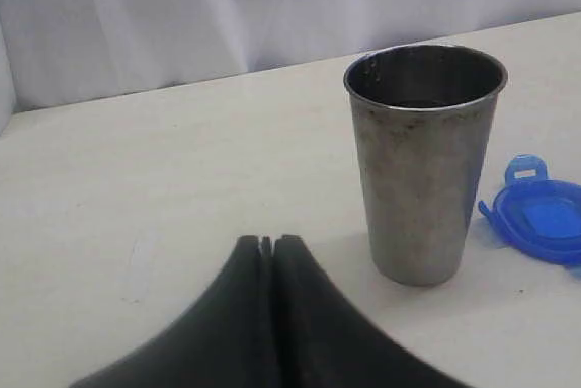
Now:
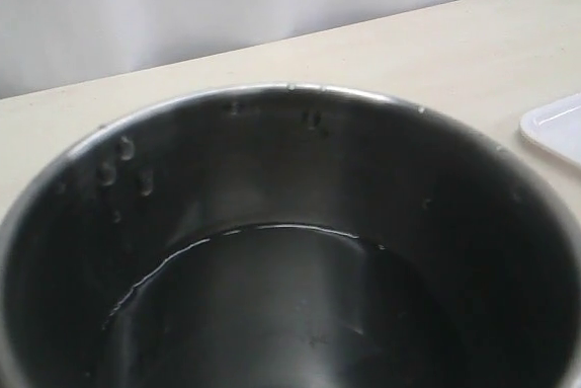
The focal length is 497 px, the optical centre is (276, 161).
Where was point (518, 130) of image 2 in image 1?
out of view
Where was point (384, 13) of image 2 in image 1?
[563, 7]
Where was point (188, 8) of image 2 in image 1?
[398, 7]
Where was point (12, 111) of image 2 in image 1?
[284, 73]
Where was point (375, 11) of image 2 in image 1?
[554, 6]
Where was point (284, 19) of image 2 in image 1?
[471, 13]
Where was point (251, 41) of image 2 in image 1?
[442, 29]
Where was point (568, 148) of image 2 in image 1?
out of view
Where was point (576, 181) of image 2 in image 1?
out of view
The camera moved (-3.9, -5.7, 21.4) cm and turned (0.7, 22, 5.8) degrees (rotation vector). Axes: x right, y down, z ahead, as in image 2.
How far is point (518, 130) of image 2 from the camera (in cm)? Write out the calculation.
Same point in image 1: out of view, so can't triangulate
Depth ≈ 37.0 cm
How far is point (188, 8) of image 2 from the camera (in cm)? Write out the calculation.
Same point in image 1: (398, 7)
Lens distortion: small
With the camera's turn undone = (398, 7) rotated by (-0.7, -22, -5.8) degrees = (189, 14)
Shift in y = 14 - 8 = 6 px, too small to triangulate
Depth ≈ 45.3 cm
